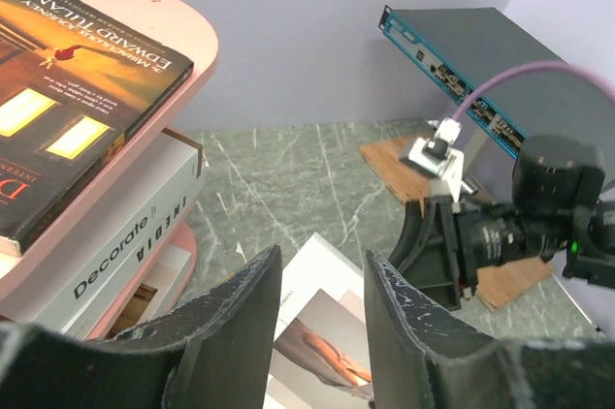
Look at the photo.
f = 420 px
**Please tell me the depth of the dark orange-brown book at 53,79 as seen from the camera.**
~26.4 centimeters

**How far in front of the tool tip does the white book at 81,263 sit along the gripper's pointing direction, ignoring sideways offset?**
~7.5 centimeters

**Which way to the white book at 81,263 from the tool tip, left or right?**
Left

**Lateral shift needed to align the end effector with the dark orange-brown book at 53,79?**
Left: 17.8 centimeters

